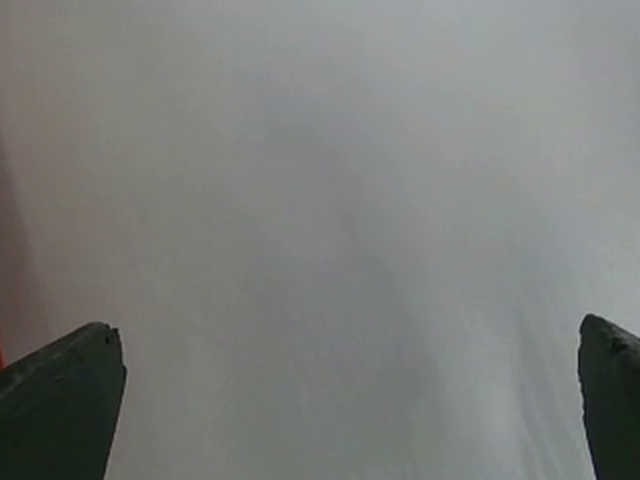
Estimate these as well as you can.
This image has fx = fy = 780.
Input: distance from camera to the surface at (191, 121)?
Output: 0.224 meters.
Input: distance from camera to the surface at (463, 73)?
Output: 0.218 meters.
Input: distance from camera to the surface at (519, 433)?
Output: 0.201 meters.
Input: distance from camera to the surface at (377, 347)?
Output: 0.208 meters.
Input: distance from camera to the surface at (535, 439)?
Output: 0.200 meters.
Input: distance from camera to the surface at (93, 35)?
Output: 0.232 meters.
